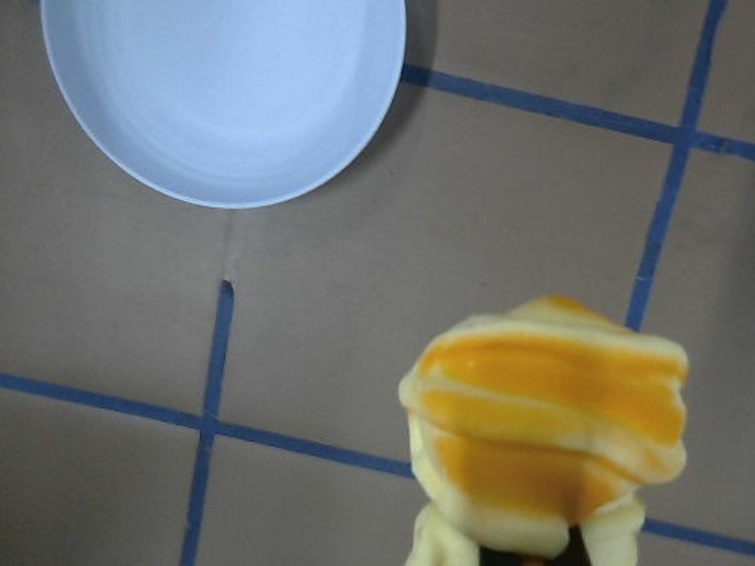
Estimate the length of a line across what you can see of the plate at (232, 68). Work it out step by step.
Actual size ≈ 19.1 cm
Edge pixels: (55, 73), (400, 73)
Apparent size = 400 - 55 = 345 px
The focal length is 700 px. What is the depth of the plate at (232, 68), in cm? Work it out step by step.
Distance from the camera = focal length * actual size / apparent size = 700 * 19.1 / 345 = 38.8 cm
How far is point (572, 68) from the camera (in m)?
0.400
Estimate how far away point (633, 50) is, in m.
0.397
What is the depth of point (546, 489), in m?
0.141
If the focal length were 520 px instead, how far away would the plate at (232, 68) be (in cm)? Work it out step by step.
Distance from the camera = focal length * actual size / apparent size = 520 * 19.1 / 345 = 28.8 cm
